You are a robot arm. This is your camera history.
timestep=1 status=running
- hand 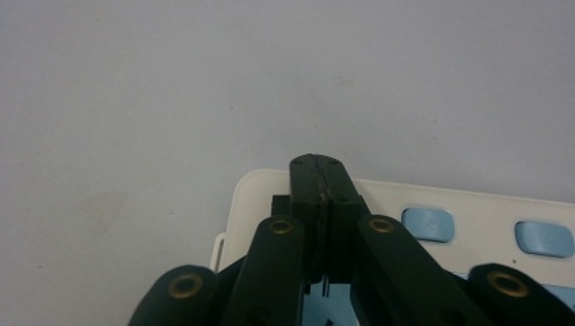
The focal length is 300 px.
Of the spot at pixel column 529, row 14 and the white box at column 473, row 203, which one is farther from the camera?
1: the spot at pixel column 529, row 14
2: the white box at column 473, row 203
1
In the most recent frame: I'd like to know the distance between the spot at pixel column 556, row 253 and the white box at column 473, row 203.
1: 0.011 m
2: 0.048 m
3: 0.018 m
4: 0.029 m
4
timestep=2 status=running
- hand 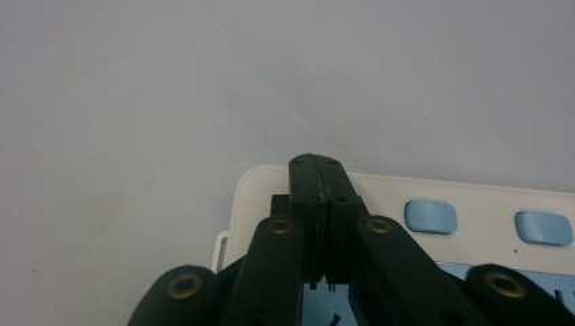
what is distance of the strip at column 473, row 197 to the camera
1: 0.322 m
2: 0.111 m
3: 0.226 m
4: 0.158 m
2
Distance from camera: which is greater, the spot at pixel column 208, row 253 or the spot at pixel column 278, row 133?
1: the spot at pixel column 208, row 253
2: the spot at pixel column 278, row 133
2
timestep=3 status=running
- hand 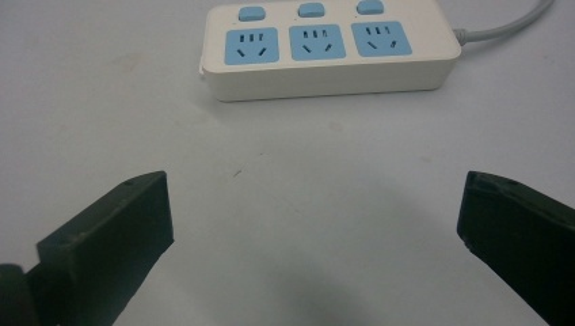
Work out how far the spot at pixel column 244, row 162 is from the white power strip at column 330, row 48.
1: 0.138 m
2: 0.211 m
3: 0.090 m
3
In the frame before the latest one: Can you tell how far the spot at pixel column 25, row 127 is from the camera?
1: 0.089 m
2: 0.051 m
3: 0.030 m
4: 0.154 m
4
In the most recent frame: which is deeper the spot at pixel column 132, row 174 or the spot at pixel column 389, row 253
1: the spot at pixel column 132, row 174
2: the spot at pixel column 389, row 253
1
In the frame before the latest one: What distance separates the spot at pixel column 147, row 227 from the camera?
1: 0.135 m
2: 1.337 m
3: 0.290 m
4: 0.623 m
1
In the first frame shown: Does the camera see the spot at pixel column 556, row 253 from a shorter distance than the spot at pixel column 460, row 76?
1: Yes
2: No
1
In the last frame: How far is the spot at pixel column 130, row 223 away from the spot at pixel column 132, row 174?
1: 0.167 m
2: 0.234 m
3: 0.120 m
3
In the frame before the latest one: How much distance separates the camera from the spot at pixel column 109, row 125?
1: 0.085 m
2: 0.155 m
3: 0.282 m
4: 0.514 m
2
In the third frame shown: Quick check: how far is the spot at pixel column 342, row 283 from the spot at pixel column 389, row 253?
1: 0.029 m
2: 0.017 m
1
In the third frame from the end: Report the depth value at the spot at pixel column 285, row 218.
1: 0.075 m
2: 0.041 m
1
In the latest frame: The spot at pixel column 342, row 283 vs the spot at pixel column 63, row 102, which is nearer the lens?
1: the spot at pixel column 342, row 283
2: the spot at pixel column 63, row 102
1
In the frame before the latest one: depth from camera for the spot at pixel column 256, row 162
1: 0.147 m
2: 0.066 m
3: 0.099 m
1
